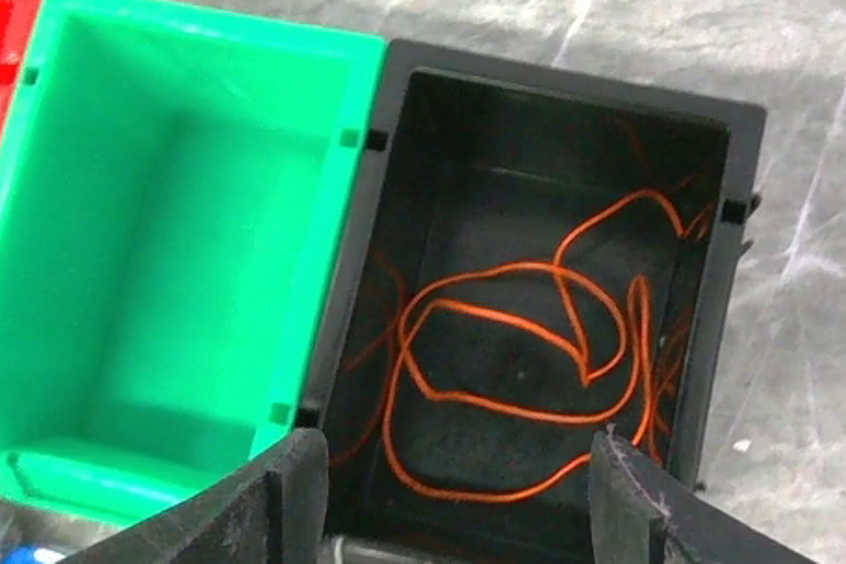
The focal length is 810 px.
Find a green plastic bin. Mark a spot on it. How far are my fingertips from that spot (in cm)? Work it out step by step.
Where the fingertips would meet: pixel (456, 452), depth ≈ 14.9 cm
Green plastic bin: pixel (121, 358), depth ≈ 33.1 cm
Ahead = object depth - fingertip depth = 33.1 - 14.9 = 18.2 cm
Right of the fingertips ≈ -14.5 cm
Down from the fingertips ≈ -1.5 cm
Straight-line distance = √(ahead² + right² + down²) = √(18.2² + (-14.5)² + (-1.5)²) = 23.3 cm
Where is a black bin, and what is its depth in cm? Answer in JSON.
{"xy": [514, 145], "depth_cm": 30.1}
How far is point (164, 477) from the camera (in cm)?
28.7
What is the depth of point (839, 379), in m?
0.308
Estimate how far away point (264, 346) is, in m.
0.327
